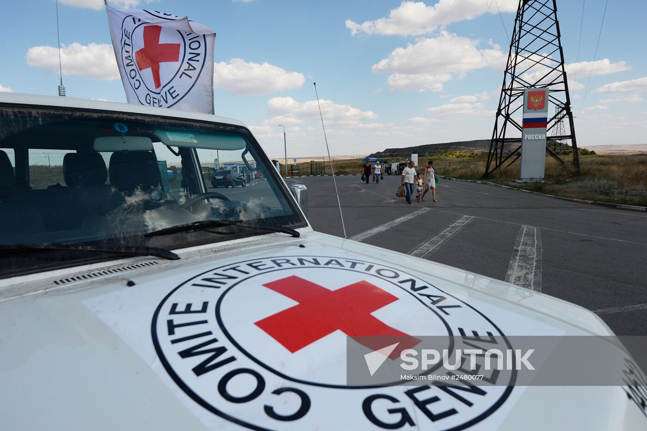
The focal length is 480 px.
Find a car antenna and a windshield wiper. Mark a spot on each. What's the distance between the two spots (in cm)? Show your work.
Car antenna: pixel (331, 162), depth ~ 185.1 cm
Windshield wiper: pixel (221, 224), depth ~ 150.1 cm
Difference in the image plane ~ 41.8 cm
Depth difference = 185.1 - 150.1 = 35.0 cm
Straight-line distance = sqrt(difference in the image plane**2 + depth difference**2) = sqrt(41.8**2 + 35.0**2) = 54.5 cm
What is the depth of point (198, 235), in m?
1.46
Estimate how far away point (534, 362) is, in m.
1.00
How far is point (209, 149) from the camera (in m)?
1.77
